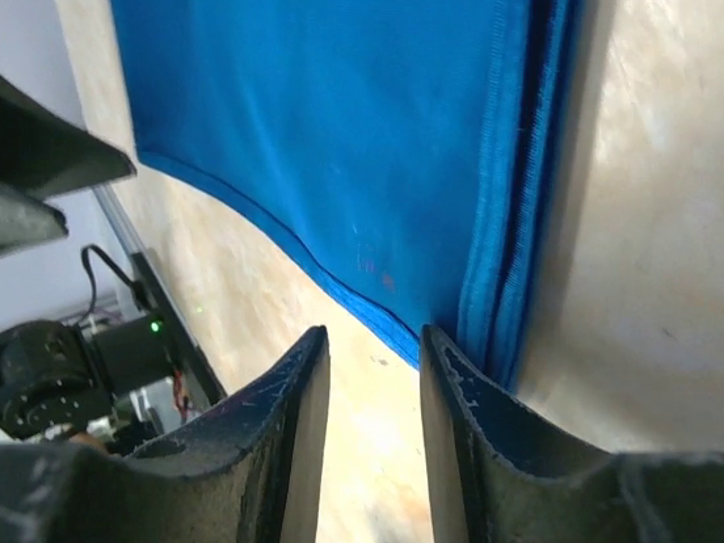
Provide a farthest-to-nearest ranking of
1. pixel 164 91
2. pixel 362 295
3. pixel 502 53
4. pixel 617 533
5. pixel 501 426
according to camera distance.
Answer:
pixel 164 91
pixel 362 295
pixel 502 53
pixel 501 426
pixel 617 533

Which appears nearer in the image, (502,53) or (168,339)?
(502,53)

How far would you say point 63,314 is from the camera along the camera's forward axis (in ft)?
2.695

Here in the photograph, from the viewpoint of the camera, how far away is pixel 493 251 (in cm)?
12.1

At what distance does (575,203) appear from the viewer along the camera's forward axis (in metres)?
0.107

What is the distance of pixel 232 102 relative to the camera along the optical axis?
21.7 centimetres

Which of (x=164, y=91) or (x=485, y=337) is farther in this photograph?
(x=164, y=91)

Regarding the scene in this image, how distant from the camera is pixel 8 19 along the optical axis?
0.563 meters

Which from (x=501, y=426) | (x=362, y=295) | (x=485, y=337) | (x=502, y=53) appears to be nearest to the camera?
(x=501, y=426)

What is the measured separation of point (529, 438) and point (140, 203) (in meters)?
0.476

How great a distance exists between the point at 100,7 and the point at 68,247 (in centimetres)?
46.7

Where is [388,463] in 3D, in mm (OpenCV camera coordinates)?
(11, 76, 226)

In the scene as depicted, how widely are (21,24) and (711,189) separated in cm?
66.9

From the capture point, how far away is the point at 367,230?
0.167m

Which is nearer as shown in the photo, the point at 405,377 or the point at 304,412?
the point at 304,412

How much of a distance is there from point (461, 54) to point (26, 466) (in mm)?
104

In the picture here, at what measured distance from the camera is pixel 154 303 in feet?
1.762

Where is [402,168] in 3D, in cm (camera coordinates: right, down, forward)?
(1.0, -2.6, 14.4)

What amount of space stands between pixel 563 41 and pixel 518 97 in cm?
1.2

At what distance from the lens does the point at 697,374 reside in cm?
9.7

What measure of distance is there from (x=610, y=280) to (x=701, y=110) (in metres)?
0.036

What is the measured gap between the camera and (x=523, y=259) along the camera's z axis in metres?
0.117

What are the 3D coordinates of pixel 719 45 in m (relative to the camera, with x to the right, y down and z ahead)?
(0.051, -0.032, 0.076)
